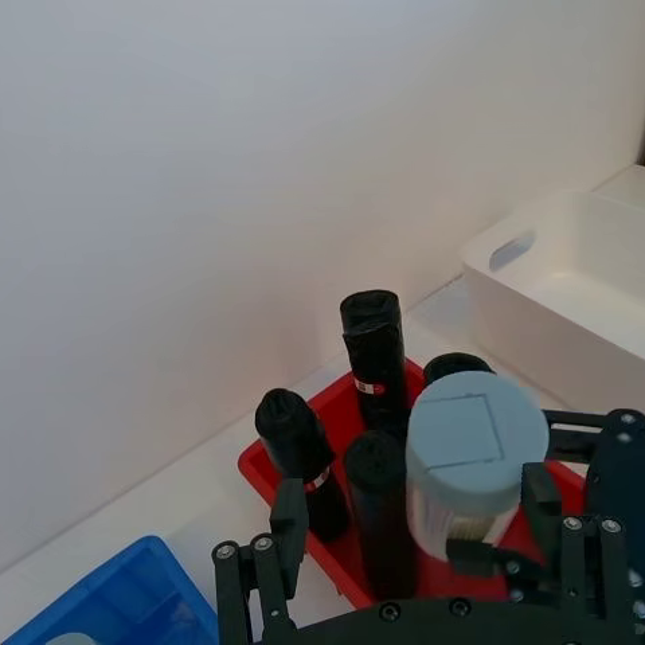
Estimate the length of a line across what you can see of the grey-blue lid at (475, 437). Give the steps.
True size ≈ 5.3 cm
Endpoints: (442, 504), (505, 378)
Apparent size = √((505 − 442)² + (504 − 378)²) = 141 px
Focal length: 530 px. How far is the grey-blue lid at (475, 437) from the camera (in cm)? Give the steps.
Depth = focal length × true size ÷ apparent size = 530 × 5.3 ÷ 141 = 19.9 cm
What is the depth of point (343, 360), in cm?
61.3
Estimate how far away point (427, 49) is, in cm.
49.6
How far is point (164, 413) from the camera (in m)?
0.489
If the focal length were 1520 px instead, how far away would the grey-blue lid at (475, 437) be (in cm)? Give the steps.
Depth = focal length × true size ÷ apparent size = 1520 × 5.3 ÷ 141 = 57.1 cm
